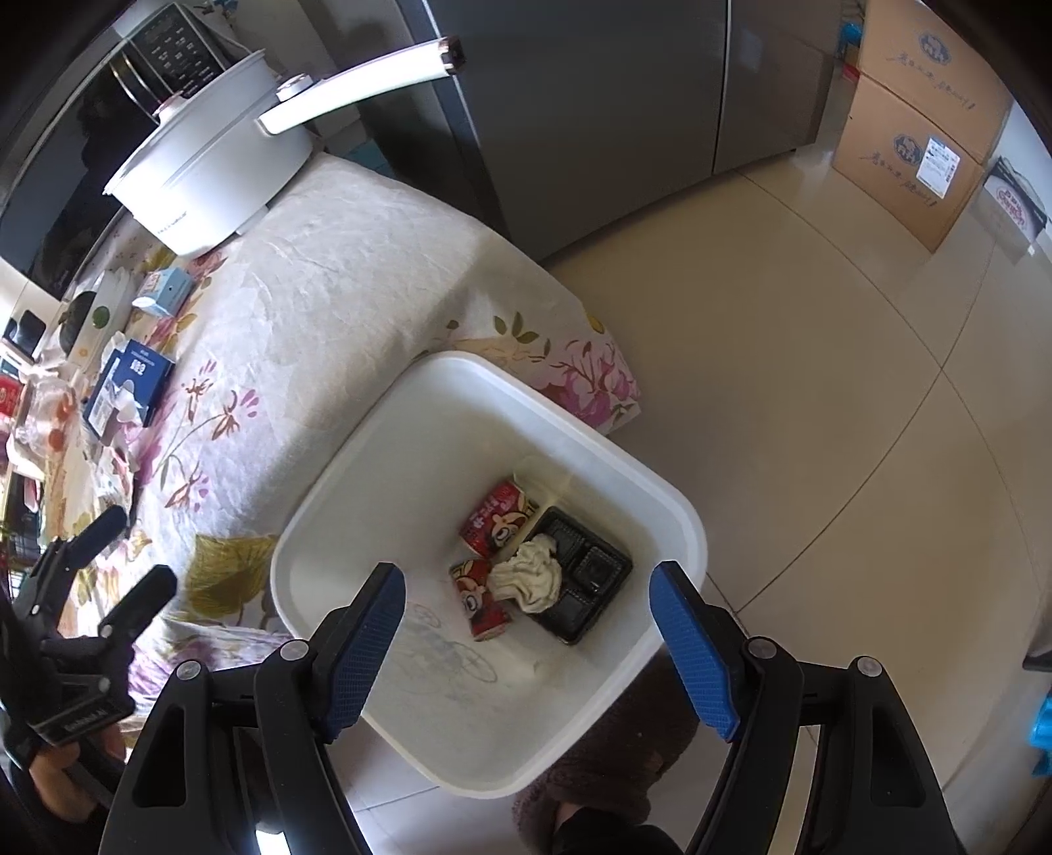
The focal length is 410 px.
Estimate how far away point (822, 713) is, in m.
0.06
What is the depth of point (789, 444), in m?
0.44
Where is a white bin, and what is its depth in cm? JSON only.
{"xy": [657, 487], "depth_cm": 20.3}
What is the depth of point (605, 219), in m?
0.50
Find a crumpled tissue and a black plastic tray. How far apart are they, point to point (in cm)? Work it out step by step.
Crumpled tissue: at (529, 575), depth ≈ 41.5 cm
Black plastic tray: at (592, 571), depth ≈ 42.0 cm
Gap across the image ≈ 6.7 cm
Depth gap = 42.0 − 41.5 = 0.5 cm
Distance = √(gap across the image² + depth gap²) = √(6.7² + 0.5²) = 6.7 cm
